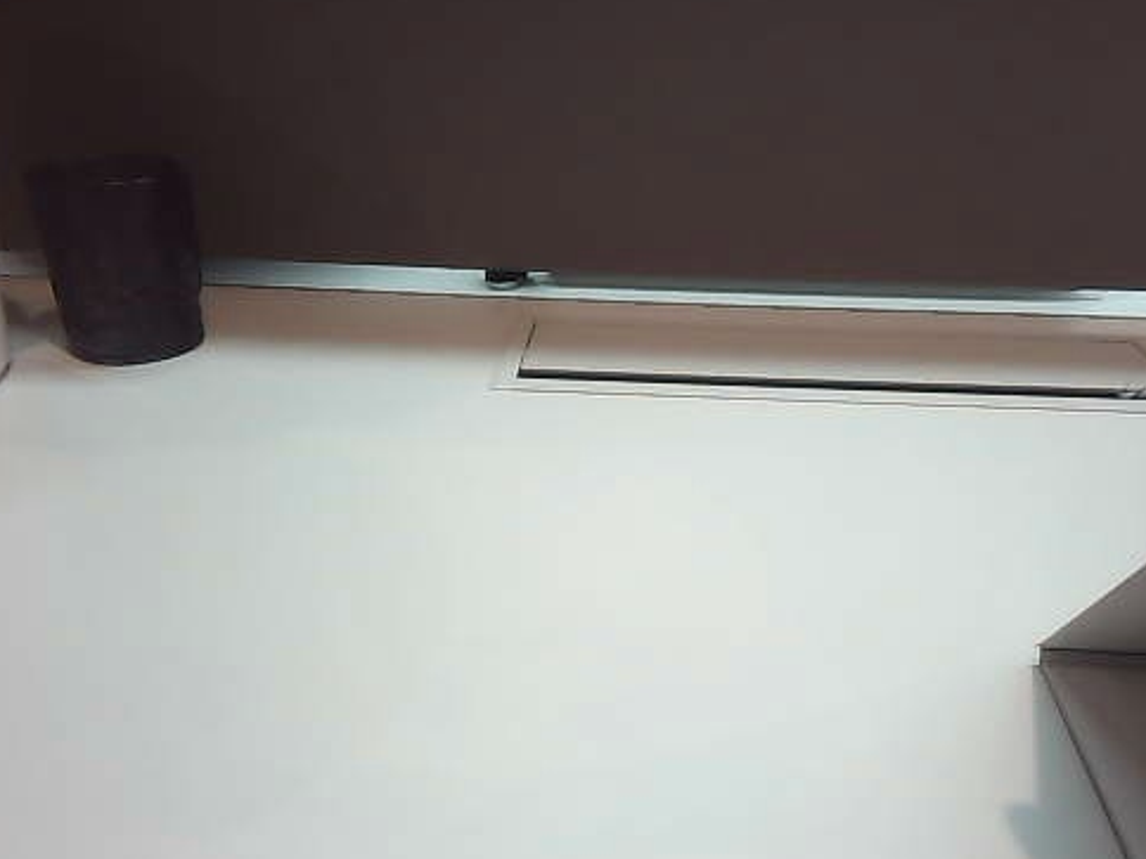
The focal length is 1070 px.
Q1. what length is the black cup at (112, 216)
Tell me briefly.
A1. The estimated length of the black cup at (112, 216) is 10.7 cm.

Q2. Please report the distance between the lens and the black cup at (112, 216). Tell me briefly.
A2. The black cup at (112, 216) lies at roughly 54.6 cm from the camera.

